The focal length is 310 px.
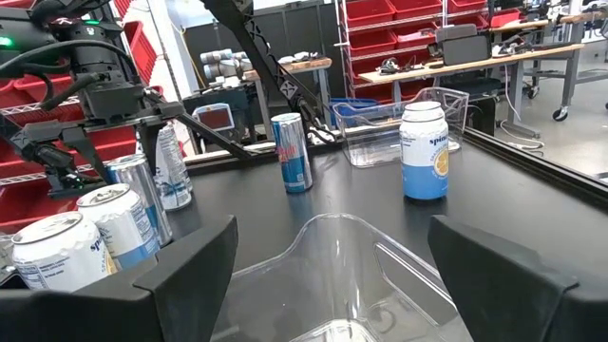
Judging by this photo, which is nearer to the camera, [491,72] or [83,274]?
[83,274]

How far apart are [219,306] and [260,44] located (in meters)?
0.622

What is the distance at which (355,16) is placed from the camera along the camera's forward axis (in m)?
3.131

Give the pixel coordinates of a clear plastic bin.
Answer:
(332, 249)

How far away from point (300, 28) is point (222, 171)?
2808mm

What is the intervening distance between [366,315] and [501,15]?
372.3 centimetres

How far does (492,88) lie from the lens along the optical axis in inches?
92.27

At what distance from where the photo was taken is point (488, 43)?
2287 mm

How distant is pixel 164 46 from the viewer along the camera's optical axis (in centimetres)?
205.6

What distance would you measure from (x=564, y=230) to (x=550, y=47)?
2.695m

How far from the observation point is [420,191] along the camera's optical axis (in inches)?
17.73

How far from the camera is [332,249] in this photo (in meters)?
0.393

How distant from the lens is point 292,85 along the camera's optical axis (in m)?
0.701

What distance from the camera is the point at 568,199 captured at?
15.99 inches

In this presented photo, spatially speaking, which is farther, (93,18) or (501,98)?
(501,98)

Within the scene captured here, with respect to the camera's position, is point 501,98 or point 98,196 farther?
point 501,98

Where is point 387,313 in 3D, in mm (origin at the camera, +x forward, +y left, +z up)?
(286, -78, -131)

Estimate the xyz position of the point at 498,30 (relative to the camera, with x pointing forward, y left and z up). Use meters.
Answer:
(2.631, -1.678, 1.225)
